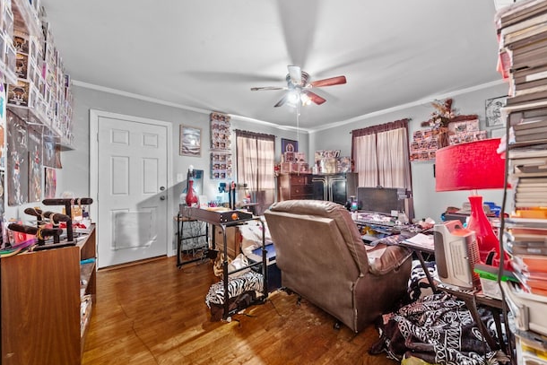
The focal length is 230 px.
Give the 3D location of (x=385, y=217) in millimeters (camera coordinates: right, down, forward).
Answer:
(1585, 497, 3222)

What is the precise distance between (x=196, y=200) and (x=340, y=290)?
2.06 metres

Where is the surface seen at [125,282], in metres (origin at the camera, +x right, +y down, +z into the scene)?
(-1.73, 1.18, 2.63)

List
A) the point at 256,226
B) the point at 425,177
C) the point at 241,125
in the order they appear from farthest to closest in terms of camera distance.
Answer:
the point at 241,125
the point at 425,177
the point at 256,226

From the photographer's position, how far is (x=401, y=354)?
1.43 m

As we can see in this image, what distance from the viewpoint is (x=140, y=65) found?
99.1 inches

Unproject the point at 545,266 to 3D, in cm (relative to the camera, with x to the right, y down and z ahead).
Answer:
(63, 19, 53)

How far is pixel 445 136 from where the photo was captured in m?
3.50

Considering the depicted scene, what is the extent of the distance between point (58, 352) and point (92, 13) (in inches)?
92.1

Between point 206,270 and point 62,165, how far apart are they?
2.19m

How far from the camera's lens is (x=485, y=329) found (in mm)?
1138

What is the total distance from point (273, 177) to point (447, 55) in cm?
342

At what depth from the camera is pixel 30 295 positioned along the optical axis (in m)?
1.18

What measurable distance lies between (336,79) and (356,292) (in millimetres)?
2044

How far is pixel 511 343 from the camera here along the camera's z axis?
0.85 metres

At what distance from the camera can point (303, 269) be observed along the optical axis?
191cm

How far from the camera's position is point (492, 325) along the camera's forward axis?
1.40 meters

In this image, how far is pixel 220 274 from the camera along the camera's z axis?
2713mm

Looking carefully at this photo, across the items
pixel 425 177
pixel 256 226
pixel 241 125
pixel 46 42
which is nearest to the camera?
pixel 46 42

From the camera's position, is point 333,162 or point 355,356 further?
point 333,162

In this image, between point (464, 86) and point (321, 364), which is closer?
point (321, 364)

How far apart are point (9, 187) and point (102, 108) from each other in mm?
2209

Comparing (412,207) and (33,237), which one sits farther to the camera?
(412,207)
